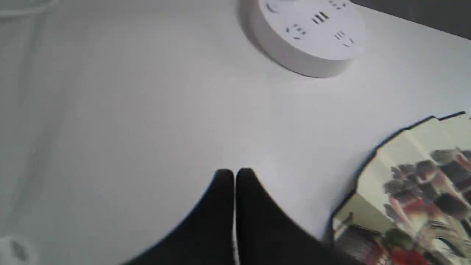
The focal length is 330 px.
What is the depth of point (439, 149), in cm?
39.1
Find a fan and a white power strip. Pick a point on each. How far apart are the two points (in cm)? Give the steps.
Fan: at (401, 221), depth ≈ 31.2 cm
White power strip: at (310, 31), depth ≈ 39.8 cm
Difference in the image plane ≈ 20.9 cm
Depth difference = 39.8 - 31.2 = 8.6 cm
Straight-line distance = √(difference in the image plane² + depth difference²) = √(20.9² + 8.6²) = 22.6 cm
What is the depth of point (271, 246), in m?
0.068
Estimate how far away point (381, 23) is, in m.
0.513
